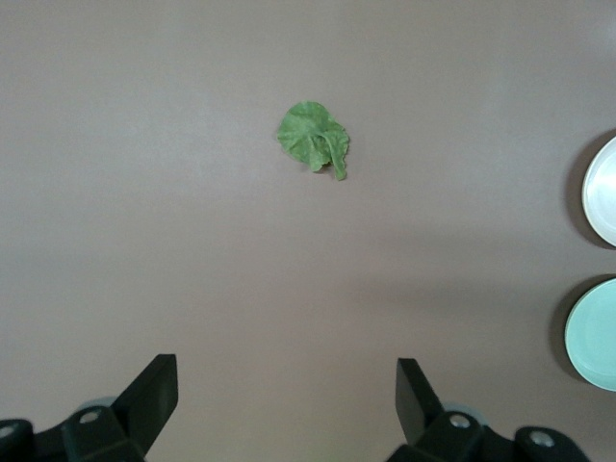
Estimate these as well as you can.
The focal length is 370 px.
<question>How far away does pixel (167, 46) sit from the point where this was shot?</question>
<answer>23.3 in.</answer>
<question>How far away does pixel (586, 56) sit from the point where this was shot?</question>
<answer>22.6 in.</answer>
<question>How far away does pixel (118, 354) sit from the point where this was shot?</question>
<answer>26.3 in.</answer>
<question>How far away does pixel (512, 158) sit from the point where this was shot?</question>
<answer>23.6 in.</answer>
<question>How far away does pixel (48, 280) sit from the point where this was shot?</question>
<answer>25.7 in.</answer>
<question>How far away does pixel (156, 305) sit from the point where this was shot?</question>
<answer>25.7 in.</answer>
